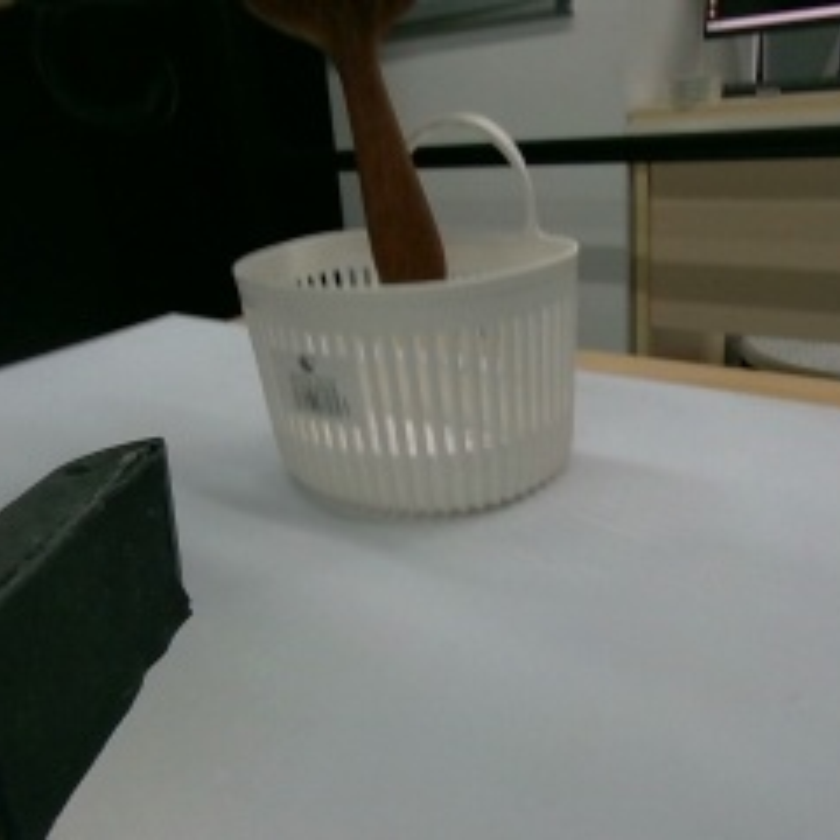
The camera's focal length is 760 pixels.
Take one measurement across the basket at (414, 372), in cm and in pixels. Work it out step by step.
Actual size ~ 13.9 cm
Opposite edges: (260, 363), (576, 284)
Apparent size = sqrt((576 - 260)**2 + (363 - 284)**2) = 326 px
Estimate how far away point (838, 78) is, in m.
1.455
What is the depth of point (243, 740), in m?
0.216
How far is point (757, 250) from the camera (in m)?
1.376
